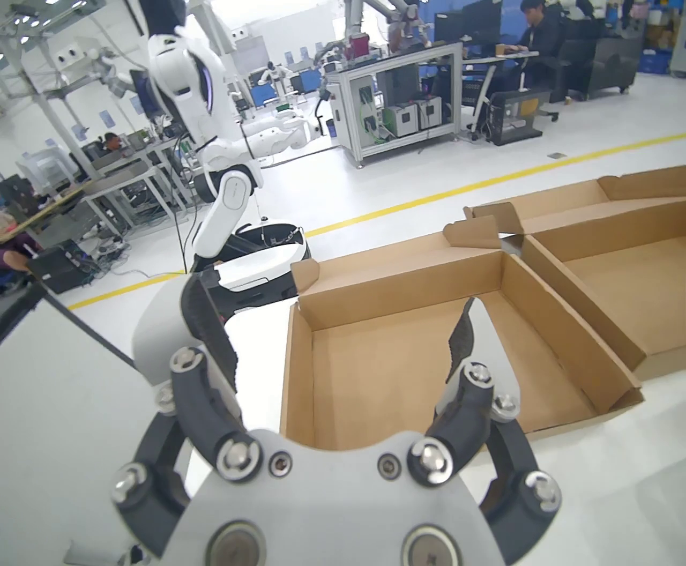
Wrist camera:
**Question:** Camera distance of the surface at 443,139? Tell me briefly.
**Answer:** Around 3.02 meters.

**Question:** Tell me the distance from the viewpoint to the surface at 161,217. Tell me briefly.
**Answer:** Somewhere near 3.43 meters.

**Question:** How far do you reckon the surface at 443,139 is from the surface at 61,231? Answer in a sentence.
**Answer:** It's about 4.69 meters.

